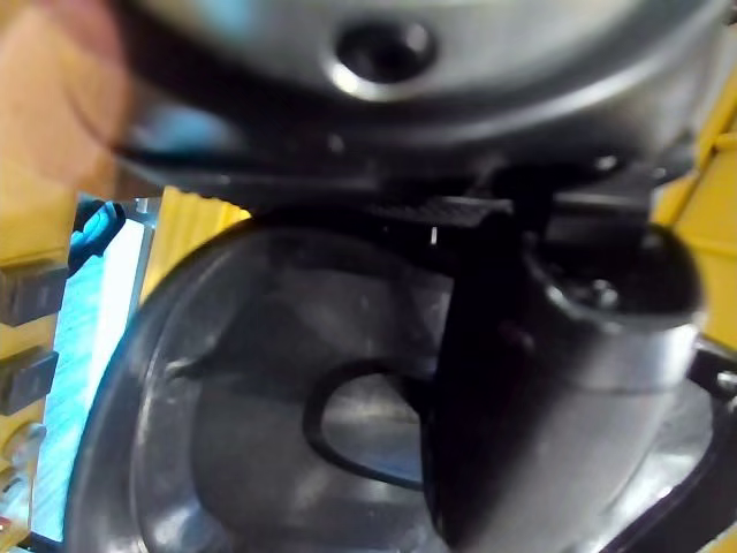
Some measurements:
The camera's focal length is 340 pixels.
(1) I'm wondering how far the surface at (138, 336) is from the surface at (287, 131). Report lengths in inches.
Solution: 2.5
(2) Based on this photo, what's the distance between the surface at (648, 501) and the surface at (565, 217) (inches)?
Solution: 4.2
(3) what is distance of the surface at (648, 501) to the camera
Report lengths in inches.
Solution: 4.1
